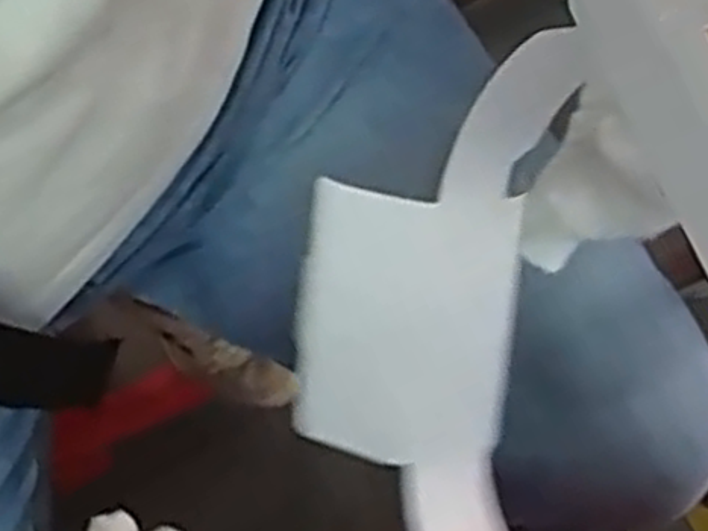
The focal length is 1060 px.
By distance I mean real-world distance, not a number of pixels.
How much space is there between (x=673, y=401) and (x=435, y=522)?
0.222 m

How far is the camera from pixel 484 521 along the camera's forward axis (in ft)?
1.041

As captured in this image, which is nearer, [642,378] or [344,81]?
[344,81]

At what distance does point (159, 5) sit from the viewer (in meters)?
0.304

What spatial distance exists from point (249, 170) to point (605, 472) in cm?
21.3

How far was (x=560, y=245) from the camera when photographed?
0.778 feet

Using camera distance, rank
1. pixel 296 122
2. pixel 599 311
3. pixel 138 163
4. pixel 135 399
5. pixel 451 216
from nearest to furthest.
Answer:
pixel 451 216, pixel 138 163, pixel 296 122, pixel 599 311, pixel 135 399

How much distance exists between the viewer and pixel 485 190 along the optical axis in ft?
0.939

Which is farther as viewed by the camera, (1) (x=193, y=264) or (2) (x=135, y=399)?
(2) (x=135, y=399)

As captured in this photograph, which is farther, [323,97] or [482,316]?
[323,97]

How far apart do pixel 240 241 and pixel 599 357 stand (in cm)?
16.6

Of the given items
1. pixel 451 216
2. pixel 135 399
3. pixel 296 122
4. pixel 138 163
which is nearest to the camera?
pixel 451 216

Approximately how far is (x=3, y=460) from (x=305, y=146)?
188 millimetres

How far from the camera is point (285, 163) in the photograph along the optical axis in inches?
16.31

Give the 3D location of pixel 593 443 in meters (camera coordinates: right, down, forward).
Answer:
(0.105, 0.078, 0.480)

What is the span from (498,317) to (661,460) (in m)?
0.232

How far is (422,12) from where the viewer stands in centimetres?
44.9

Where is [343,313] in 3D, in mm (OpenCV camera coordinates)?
(-3, 13, 306)

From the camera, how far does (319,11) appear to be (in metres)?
0.408

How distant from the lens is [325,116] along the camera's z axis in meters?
0.417

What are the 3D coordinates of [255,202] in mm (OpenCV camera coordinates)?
(-40, -25, 420)

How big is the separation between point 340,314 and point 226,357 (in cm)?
47.6

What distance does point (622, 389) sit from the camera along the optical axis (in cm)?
47.6
